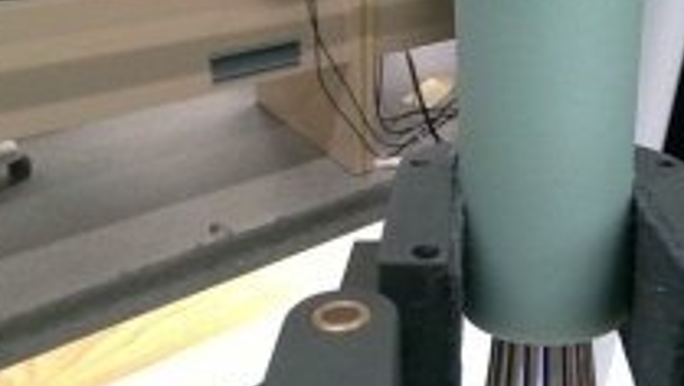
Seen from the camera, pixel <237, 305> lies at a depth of 56.3 cm.
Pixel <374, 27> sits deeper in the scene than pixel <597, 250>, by 165.1 cm.
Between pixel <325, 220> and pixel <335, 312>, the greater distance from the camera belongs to pixel <325, 220>.
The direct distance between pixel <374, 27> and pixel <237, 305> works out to 128.2 cm.
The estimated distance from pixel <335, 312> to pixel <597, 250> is 3.5 cm.
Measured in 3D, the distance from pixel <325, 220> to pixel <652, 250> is 171.3 cm.
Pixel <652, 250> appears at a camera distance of 8.1 cm.
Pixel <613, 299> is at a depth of 8.9 cm.
